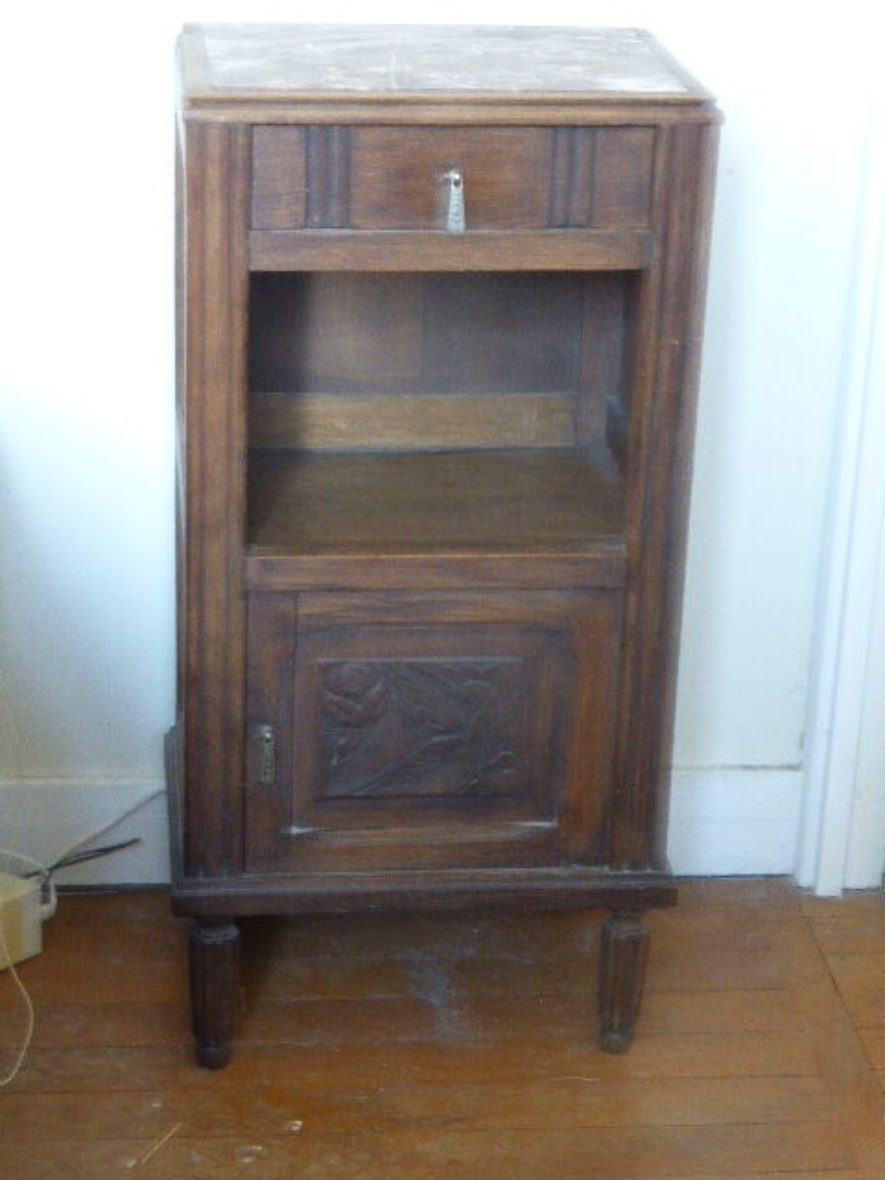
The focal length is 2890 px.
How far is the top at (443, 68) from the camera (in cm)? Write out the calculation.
Edge pixels: (179, 61), (680, 64)
Actual span ≈ 39.8 cm
Apparent span = √((680 − 179)² + (64 − 61)²) = 501 px
Distance = focal length × actual span / apparent span = 2890 × 39.8 / 501 = 229.6 cm
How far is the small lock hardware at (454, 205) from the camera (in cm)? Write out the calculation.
Edge pixels: (453, 169), (455, 234)
Actual span ≈ 4.9 cm
Apparent span = √((455 − 453)² + (234 − 169)²) = 65 px
Distance = focal length × actual span / apparent span = 2890 × 4.9 / 65 = 217.9 cm
